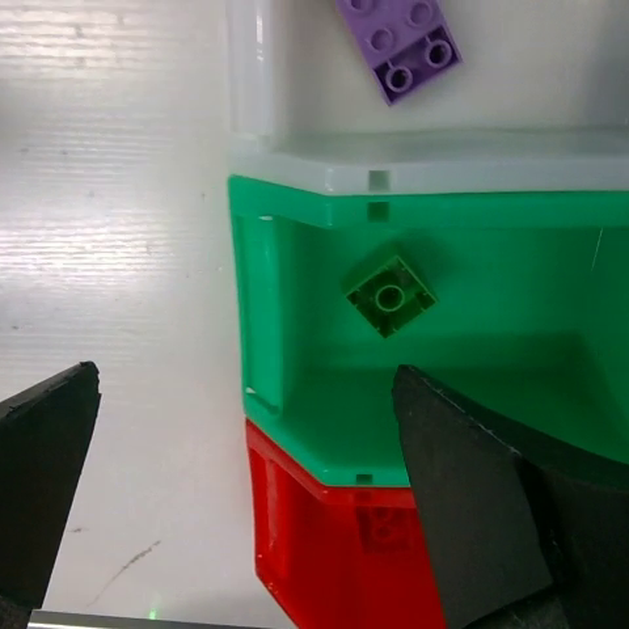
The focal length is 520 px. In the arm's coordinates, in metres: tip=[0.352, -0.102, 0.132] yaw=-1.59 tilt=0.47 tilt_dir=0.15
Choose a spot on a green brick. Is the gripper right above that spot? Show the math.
Green brick: at (392, 296)
Where the gripper would land: (266, 285)
Error right in the image ~ 0.056 m
Error up in the image ~ -0.012 m
Image right, in the arm's axes = (cos(yaw), sin(yaw)) = (cos(-1.59), sin(-1.59)) = (-0.019, -1.000)
Image up, in the arm's axes = (-sin(yaw), cos(yaw)) = (1.000, -0.019)
Move = error right * image right + error up * image up = 0.056 * (-0.019, -1.000) + (-0.012) * (1.000, -0.019) = (-0.013, -0.056) m
Target = tip + move = (0.352, -0.102) + (-0.013, -0.056) = (0.339, -0.158) m
Length of the move = sqrt((-0.013)**2 + (-0.056)**2) = 0.057 m
Lined up (within 0.02 m)? 0.057 >= 0.02, so no
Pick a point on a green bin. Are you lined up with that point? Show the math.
Green bin: at (265, 329)
Where the gripper would land: (266, 285)
Error right in the image ~ -0.001 m
Error up in the image ~ -0.022 m
Image right, in the arm's axes = (cos(yaw), sin(yaw)) = (cos(-1.59), sin(-1.59)) = (-0.019, -1.000)
Image up, in the arm's axes = (-sin(yaw), cos(yaw)) = (1.000, -0.019)
Move = error right * image right + error up * image up = -0.001 * (-0.019, -1.000) + (-0.022) * (1.000, -0.019) = (-0.022, 0.001) m
Target = tip + move = (0.352, -0.102) + (-0.022, 0.001) = (0.330, -0.101) m
Length of the move = sqrt((-0.022)**2 + 0.001**2) = 0.022 m
Lined up (within 0.02 m)? 0.022 >= 0.02, so no
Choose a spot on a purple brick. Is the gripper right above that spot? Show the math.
Purple brick: at (399, 39)
Where the gripper would land: (266, 285)
Error right in the image ~ 0.048 m
Error up in the image ~ 0.094 m
Image right, in the arm's axes = (cos(yaw), sin(yaw)) = (cos(-1.59), sin(-1.59)) = (-0.019, -1.000)
Image up, in the arm's axes = (-sin(yaw), cos(yaw)) = (1.000, -0.019)
Move = error right * image right + error up * image up = 0.048 * (-0.019, -1.000) + 0.094 * (1.000, -0.019) = (0.093, -0.050) m
Target = tip + move = (0.352, -0.102) + (0.093, -0.050) = (0.445, -0.152) m
Length of the move = sqrt(0.093**2 + (-0.050)**2) = 0.106 m
Lined up (within 0.02 m)? 0.106 >= 0.02, so no
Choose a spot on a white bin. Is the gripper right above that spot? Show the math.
White bin: at (249, 79)
Where the gripper would land: (266, 285)
Error right in the image ~ -0.008 m
Error up in the image ~ 0.080 m
Image right, in the arm's axes = (cos(yaw), sin(yaw)) = (cos(-1.59), sin(-1.59)) = (-0.019, -1.000)
Image up, in the arm's axes = (-sin(yaw), cos(yaw)) = (1.000, -0.019)
Move = error right * image right + error up * image up = -0.008 * (-0.019, -1.000) + 0.080 * (1.000, -0.019) = (0.080, 0.006) m
Target = tip + move = (0.352, -0.102) + (0.080, 0.006) = (0.432, -0.096) m
Length of the move = sqrt(0.080**2 + 0.006**2) = 0.080 m
Lined up (within 0.02 m)? 0.080 >= 0.02, so no
